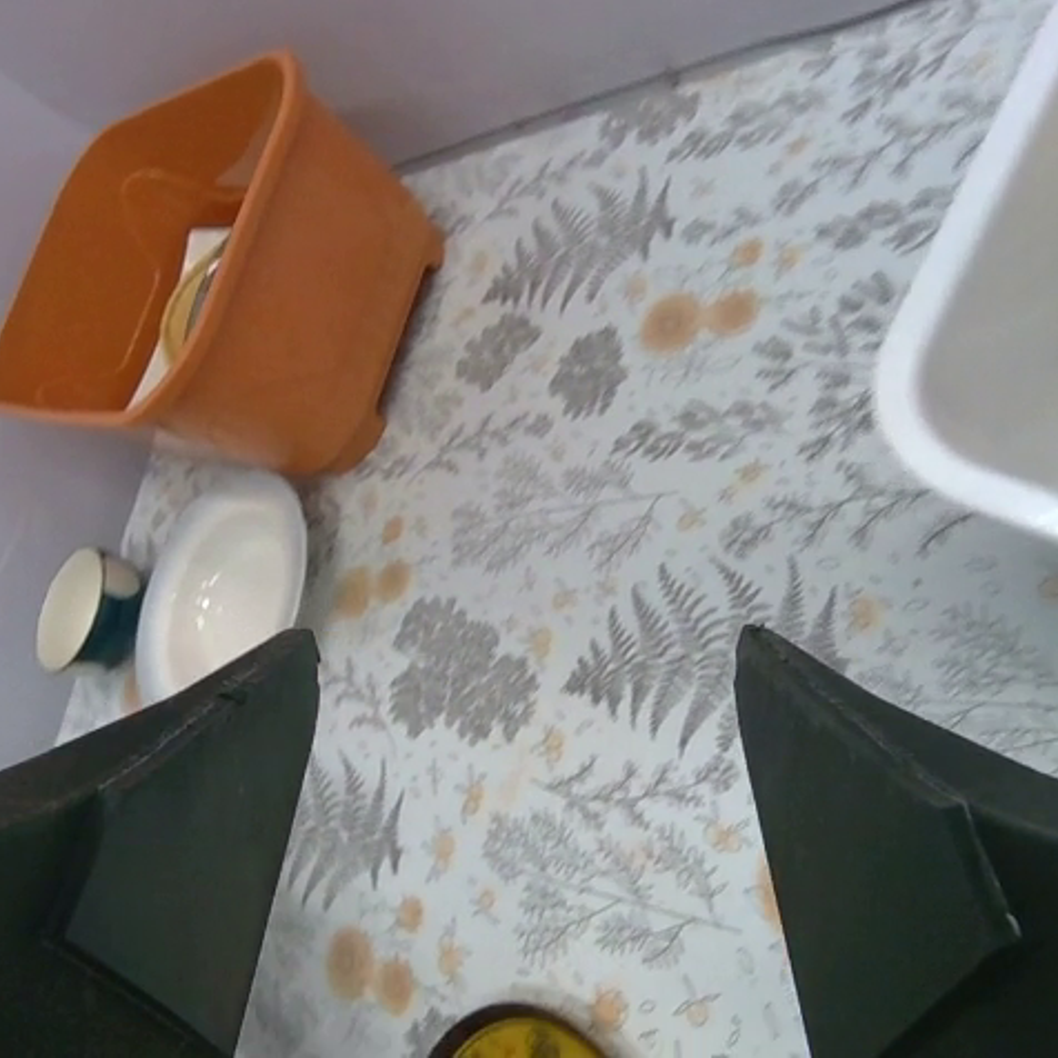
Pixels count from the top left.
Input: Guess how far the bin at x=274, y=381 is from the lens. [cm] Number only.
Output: 57.2
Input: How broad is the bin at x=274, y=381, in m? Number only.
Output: 0.249
